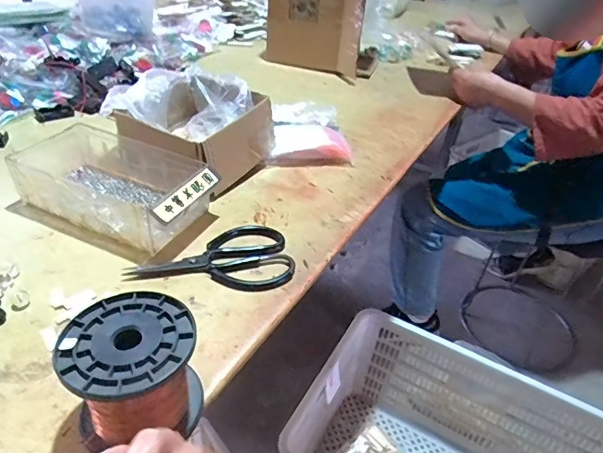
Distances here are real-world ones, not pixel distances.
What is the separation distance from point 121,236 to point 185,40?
2.522 ft

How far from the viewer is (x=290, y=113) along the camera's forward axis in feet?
2.868

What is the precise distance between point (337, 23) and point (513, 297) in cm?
116.7

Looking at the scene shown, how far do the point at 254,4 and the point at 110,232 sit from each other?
1176mm

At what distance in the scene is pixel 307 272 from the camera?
534mm

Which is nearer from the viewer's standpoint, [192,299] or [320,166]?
[192,299]

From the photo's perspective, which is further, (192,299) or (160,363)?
(192,299)

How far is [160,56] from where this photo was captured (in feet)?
3.458

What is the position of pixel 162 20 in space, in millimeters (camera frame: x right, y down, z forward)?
(-394, -580, 1277)

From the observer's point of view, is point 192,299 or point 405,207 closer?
point 192,299

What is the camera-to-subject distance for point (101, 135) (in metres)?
0.643

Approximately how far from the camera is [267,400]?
1.215 metres

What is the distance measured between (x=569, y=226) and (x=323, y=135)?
2.401ft

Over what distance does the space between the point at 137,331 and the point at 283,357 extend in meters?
1.020

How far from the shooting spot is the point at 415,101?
41.19 inches

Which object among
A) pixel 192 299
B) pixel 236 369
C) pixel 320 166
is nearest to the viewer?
pixel 236 369

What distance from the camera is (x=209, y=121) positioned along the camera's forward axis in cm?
73.9

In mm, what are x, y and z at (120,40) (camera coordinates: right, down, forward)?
(-401, -414, 1005)

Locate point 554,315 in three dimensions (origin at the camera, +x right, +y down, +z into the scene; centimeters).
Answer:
(90.5, 31.7, 161.6)

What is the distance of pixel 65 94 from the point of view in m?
0.846

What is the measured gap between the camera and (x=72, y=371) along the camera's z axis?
0.307 meters

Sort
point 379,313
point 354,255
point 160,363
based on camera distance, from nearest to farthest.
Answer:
point 160,363, point 379,313, point 354,255

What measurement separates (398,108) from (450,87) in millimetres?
170
